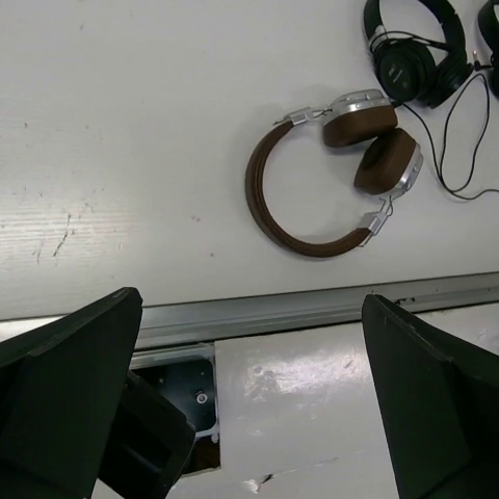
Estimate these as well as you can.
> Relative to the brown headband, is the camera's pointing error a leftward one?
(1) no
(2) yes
(2) yes
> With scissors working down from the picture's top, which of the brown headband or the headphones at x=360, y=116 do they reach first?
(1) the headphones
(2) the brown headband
(1) the headphones
